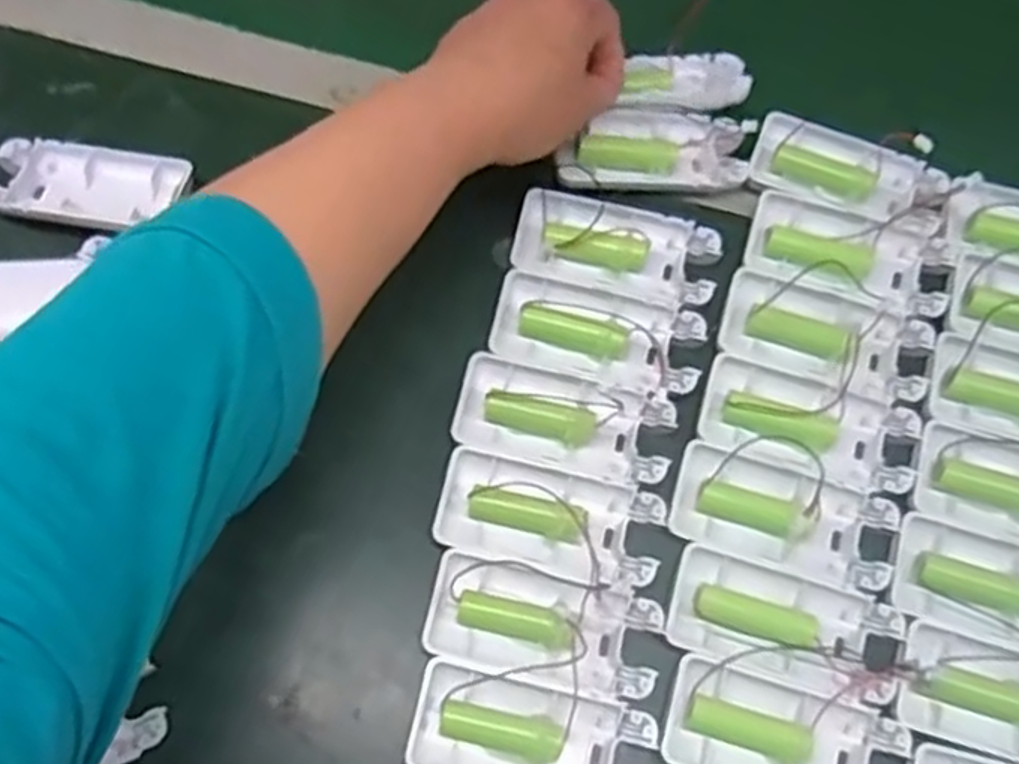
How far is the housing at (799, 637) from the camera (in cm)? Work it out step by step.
Opposite edges: (667, 615), (897, 685)
Physical span ≈ 10.0 cm
Apparent span = √((897 - 667)² + (685 - 615)²) = 240 px
Focal length ≈ 980 px
Depth = focal length · physical span / apparent span = 980 · 10.0 / 240 = 40.8 cm
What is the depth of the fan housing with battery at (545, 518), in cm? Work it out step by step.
Opposite edges: (436, 506), (658, 562)
Physical span ≈ 9.7 cm
Apparent span = √((658 - 436)² + (562 - 506)²) = 229 px
Depth = focal length · physical span / apparent span = 980 · 9.7 / 229 = 41.5 cm
